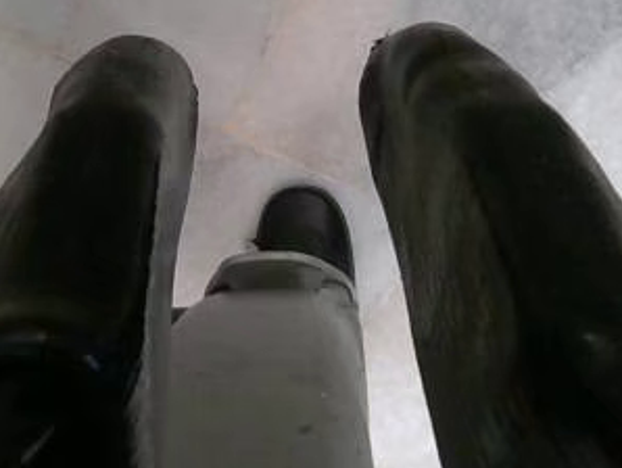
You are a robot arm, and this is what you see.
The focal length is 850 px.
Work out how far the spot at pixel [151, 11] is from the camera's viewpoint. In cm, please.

Relative to the camera, the spot at pixel [151, 11] sits at a depth of 62.0 centimeters.

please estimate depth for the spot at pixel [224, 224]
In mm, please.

The distance from the camera to the spot at pixel [224, 224] is 644 millimeters.

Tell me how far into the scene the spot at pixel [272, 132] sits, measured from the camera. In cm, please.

Seen from the camera, the spot at pixel [272, 132] lies at a depth of 63.3 centimeters.

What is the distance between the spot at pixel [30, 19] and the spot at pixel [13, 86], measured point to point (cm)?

From the spot at pixel [30, 19] to the spot at pixel [13, 86] it is 5.3 centimeters.

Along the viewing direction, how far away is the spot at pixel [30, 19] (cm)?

The estimated depth of the spot at pixel [30, 19] from the camera is 62.3 centimeters.

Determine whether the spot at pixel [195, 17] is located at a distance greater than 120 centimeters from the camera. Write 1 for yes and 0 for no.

0

